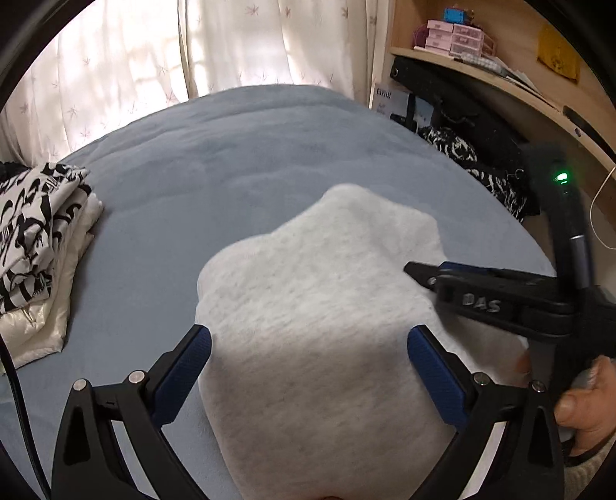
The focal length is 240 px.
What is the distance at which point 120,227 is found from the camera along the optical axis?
0.287 meters

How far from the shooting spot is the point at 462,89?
54.9cm

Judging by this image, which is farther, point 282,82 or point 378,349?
point 282,82

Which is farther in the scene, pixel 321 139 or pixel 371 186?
pixel 321 139

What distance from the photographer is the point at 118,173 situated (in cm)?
37.6

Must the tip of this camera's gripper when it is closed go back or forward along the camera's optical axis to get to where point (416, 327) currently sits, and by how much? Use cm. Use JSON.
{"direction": "back", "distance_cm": 2.6}

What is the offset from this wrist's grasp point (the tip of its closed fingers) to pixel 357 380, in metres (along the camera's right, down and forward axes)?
(0.026, 0.025, -0.025)

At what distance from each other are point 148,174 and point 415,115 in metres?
0.984

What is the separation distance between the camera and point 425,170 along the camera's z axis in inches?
15.64

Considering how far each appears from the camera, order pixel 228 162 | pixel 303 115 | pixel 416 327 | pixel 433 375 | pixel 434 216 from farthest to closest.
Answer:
pixel 303 115 > pixel 228 162 > pixel 434 216 > pixel 416 327 > pixel 433 375

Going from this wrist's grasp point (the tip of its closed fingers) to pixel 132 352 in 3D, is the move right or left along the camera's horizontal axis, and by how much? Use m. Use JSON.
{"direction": "left", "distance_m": 0.173}

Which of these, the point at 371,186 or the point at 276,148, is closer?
the point at 371,186

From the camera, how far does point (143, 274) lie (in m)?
0.240

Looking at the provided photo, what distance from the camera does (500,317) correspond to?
0.082m

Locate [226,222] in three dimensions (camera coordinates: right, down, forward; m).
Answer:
(-0.104, -0.049, 0.294)

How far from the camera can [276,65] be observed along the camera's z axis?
2.583ft

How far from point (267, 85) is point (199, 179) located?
728 mm

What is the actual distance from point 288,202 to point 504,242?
35.3 centimetres

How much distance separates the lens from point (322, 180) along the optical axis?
1.162 ft

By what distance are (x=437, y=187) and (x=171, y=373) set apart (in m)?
0.439

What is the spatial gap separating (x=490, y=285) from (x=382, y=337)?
6.1 centimetres

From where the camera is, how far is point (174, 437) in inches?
5.22

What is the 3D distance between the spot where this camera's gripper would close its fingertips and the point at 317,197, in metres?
0.233

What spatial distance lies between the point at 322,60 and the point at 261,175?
0.853 meters

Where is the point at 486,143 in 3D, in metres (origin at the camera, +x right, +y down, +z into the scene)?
(0.597, -0.389, 0.544)

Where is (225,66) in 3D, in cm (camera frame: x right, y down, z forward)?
(-35.2, -84.0, 72.2)

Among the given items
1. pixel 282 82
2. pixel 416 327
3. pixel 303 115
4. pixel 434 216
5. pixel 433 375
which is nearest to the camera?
pixel 433 375
